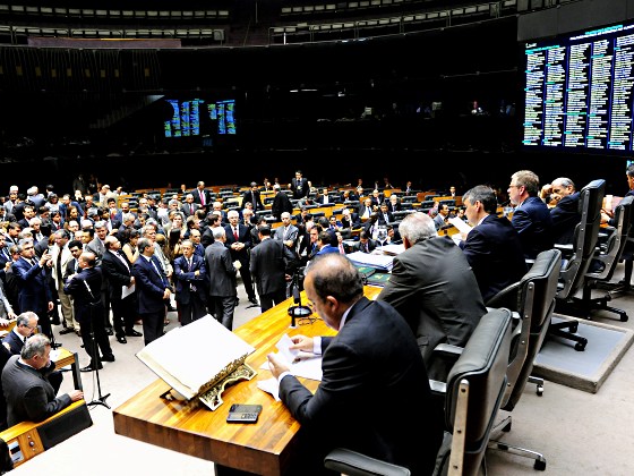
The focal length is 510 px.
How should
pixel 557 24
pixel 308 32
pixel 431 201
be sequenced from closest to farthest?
pixel 557 24 < pixel 431 201 < pixel 308 32

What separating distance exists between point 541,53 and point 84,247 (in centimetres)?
835

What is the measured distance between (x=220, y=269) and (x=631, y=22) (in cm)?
696

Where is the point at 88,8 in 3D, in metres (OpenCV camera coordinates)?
(-8.04, -8.09, 18.05)

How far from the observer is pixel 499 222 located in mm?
3222

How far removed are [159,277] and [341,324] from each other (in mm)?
4135

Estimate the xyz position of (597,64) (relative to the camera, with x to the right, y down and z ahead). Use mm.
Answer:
(4534, -2811, 8131)

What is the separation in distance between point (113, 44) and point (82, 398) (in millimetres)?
15526

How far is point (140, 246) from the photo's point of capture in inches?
225

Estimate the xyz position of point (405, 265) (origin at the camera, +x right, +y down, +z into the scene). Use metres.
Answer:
(0.44, 0.14, 2.51)

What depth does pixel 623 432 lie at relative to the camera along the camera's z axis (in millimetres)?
3103

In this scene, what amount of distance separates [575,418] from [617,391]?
539 mm

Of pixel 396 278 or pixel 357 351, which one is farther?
pixel 396 278

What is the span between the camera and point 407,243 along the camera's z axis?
9.22ft

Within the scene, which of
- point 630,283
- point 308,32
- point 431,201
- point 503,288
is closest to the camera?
point 503,288

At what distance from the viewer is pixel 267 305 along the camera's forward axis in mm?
6399

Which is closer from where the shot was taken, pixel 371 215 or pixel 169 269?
pixel 169 269

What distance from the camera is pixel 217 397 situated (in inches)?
81.7

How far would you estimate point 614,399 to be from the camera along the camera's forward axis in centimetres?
347

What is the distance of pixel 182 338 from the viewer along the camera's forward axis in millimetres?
2179

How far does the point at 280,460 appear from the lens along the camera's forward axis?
174cm

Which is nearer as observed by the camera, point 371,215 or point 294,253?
point 294,253

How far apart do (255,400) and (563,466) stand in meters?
1.89
